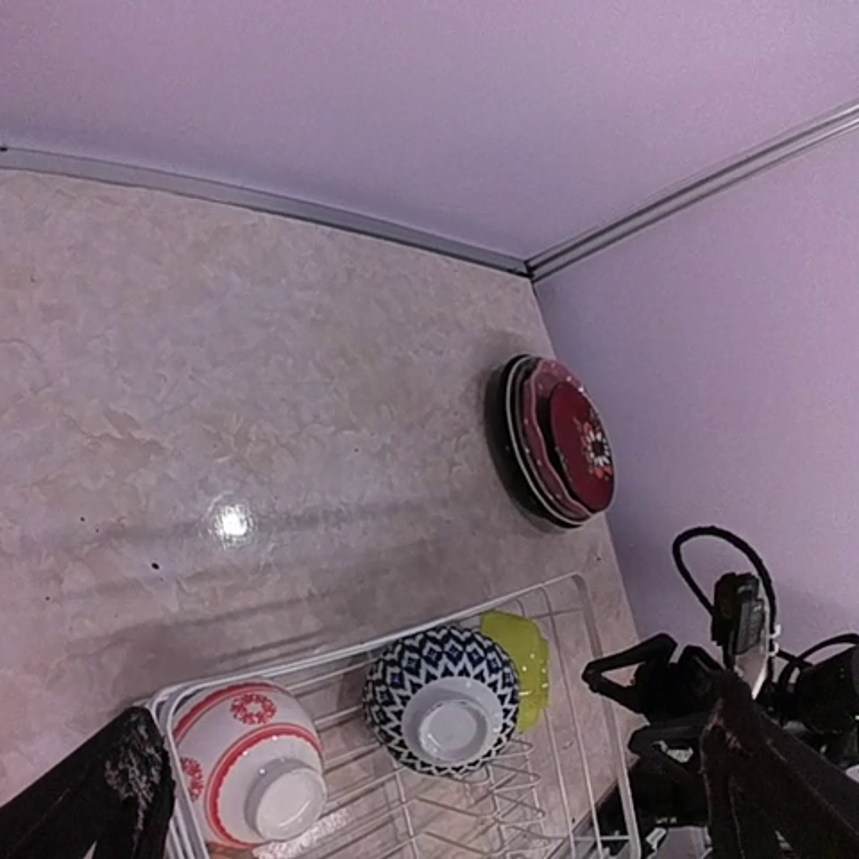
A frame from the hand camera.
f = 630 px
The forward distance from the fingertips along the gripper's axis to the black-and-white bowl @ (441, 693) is 8.3 in.
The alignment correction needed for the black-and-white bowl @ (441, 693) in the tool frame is 0.4 in to the right and 9.4 in down.
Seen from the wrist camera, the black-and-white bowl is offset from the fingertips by 0.4 in to the right.
